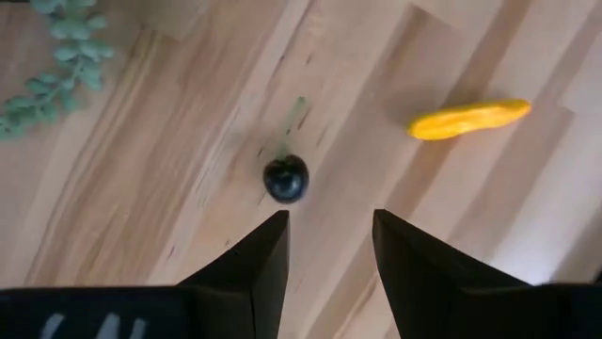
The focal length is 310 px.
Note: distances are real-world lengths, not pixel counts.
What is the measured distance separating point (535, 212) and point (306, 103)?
150mm

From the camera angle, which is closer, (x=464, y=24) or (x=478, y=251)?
(x=464, y=24)

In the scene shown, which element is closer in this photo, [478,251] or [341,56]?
[341,56]

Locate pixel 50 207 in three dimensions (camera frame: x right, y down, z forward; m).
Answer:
(-0.145, 0.021, 0.170)

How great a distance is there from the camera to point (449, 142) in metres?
0.170

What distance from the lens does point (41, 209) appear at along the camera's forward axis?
170 mm

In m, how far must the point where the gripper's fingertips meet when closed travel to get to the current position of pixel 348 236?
0.074

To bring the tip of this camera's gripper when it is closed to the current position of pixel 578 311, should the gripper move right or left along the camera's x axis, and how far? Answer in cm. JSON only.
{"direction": "right", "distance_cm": 2.1}

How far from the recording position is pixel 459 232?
0.180m

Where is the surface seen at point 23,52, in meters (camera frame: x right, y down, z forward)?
(-0.145, -0.060, 0.155)

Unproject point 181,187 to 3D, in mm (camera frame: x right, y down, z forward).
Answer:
(-71, 10, 171)

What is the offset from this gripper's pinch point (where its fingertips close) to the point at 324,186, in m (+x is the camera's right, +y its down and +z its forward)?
(-0.001, -0.009, 0.064)

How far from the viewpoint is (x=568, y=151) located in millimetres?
173

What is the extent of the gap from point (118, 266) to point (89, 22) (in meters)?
0.131

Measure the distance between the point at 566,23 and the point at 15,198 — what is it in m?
0.316

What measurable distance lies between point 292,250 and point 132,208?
0.095m

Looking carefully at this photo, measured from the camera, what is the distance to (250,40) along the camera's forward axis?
158 millimetres

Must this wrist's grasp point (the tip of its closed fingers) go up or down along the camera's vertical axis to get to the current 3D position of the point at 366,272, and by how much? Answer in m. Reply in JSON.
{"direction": "down", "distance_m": 0.043}

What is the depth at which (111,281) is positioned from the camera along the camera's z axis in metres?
0.179

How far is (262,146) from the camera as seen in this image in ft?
0.551

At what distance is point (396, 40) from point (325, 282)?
0.143m

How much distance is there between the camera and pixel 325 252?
180 millimetres

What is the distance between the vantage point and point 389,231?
0.283 feet

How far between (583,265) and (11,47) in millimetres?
345
